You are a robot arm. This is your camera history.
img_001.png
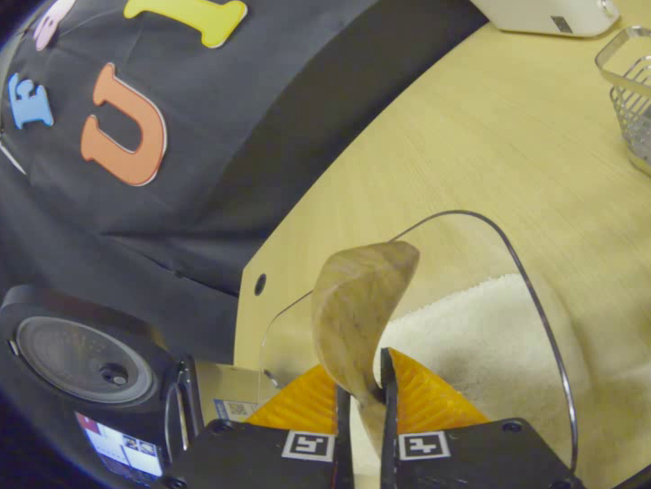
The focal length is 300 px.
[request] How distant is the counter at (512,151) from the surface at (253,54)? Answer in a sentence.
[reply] The surface at (253,54) and the counter at (512,151) are 45.4 centimeters apart.
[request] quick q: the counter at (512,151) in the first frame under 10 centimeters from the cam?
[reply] nope
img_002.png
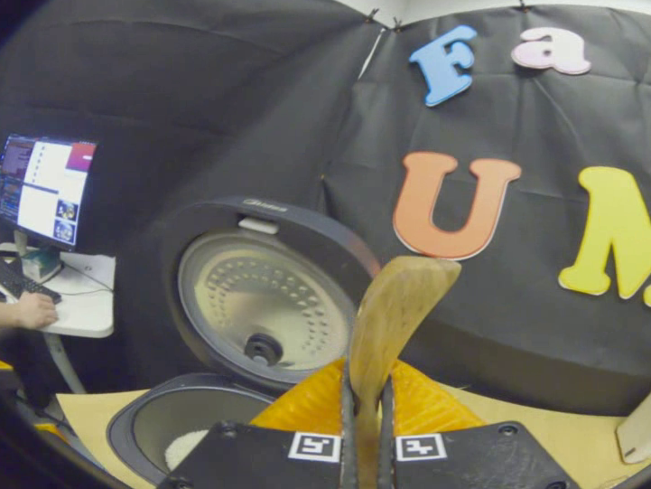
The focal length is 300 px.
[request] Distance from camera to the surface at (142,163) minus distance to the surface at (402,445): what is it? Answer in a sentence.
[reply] The distance from the camera to the surface at (142,163) exceeds that to the surface at (402,445) by 83.0 centimeters.
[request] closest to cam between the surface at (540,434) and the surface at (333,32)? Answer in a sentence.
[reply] In the depth comparison of the surface at (540,434) and the surface at (333,32), the closer one is the surface at (540,434).
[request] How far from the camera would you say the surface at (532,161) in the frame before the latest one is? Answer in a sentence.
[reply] The camera's distance to the surface at (532,161) in the frame before the latest one comes out to 21.9 centimeters.
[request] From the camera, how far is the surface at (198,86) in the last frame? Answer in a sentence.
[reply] The camera sees the surface at (198,86) in the last frame at a depth of 87.1 centimeters.
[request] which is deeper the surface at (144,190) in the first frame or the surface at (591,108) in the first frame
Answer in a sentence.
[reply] Comparing the surface at (144,190) in the first frame with the surface at (591,108) in the first frame, the object at greater depth is the surface at (144,190) in the first frame.
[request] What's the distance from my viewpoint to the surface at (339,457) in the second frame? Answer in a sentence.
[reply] The depth at the surface at (339,457) in the second frame is 6.0 centimeters.
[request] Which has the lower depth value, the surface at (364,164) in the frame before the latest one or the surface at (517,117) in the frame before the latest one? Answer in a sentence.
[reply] Between the surface at (364,164) in the frame before the latest one and the surface at (517,117) in the frame before the latest one, the lens is nearest to the surface at (517,117) in the frame before the latest one.
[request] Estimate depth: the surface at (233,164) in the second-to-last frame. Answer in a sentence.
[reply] The distance between the lens and the surface at (233,164) in the second-to-last frame is 61.2 centimeters.
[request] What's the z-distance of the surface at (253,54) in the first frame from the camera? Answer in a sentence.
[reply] The depth of the surface at (253,54) in the first frame is 41.3 centimeters.
